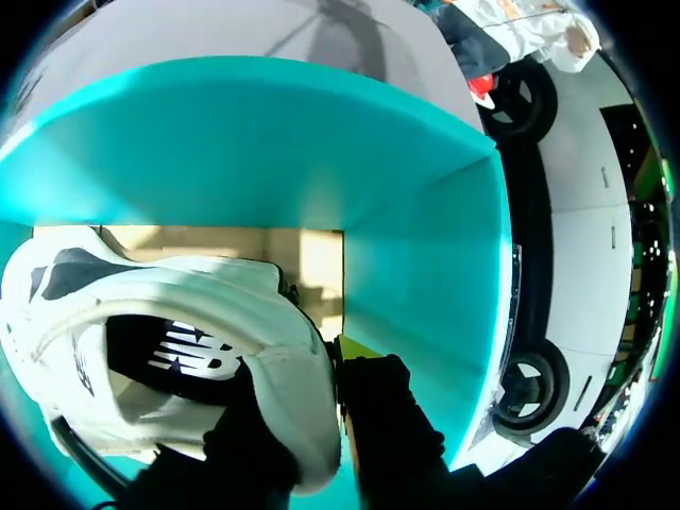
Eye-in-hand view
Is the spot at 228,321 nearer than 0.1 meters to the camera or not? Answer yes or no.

Yes.

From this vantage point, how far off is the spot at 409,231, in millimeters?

About 105 millimeters.

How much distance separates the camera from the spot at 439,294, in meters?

I'd say 0.086 meters.

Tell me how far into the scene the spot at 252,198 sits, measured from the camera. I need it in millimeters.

Somewhere near 102 millimeters.

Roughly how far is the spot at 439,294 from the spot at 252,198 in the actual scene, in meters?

~0.096 meters

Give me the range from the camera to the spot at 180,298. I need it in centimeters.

Somewhere near 6.4 centimeters.

